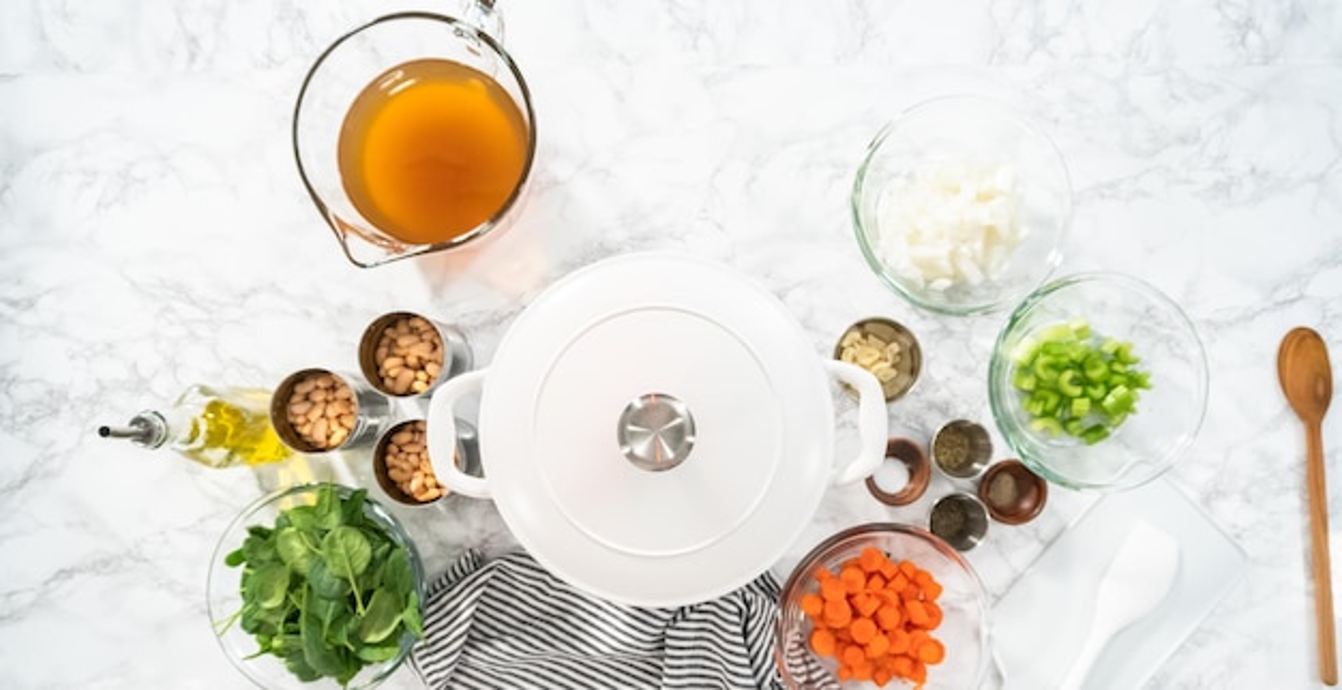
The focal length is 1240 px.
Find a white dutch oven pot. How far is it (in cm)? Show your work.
Location: (659, 429)
Edges: (431, 429), (886, 425)
Size in pixels = sqrt((886 - 431)^2 + (429 - 425)^2) = 455 px
Real size: about 28.8 cm
Distance from the camera = focal length * real size / size in pixels = 1240 * 28.8 / 455 = 78.5 cm
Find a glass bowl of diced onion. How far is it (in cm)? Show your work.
Location: (961, 206)
Edges: (869, 146), (1055, 266)
Size in pixels = sqrt((1055 - 869)^2 + (266 - 146)^2) = 221 px
Real size: about 17.4 cm
Distance from the camera = focal length * real size / size in pixels = 1240 * 17.4 / 221 = 97.6 cm
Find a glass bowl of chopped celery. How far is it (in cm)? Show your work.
Location: (1098, 382)
Edges: (997, 339), (1201, 425)
Size in pixels = sqrt((1201 - 997)^2 + (425 - 339)^2) = 221 px
Real size: about 17.3 cm
Distance from the camera = focal length * real size / size in pixels = 1240 * 17.3 / 221 = 97.1 cm
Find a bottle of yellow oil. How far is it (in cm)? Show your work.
Location: (211, 427)
Edges: (99, 427), (292, 451)
Size in pixels = sqrt((292 - 99)^2 + (451 - 427)^2) = 194 px
Real size: about 15.1 cm
Distance from the camera = focal length * real size / size in pixels = 1240 * 15.1 / 194 = 96.5 cm
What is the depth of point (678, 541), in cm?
79.5
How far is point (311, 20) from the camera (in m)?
1.019
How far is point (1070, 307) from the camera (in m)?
0.986
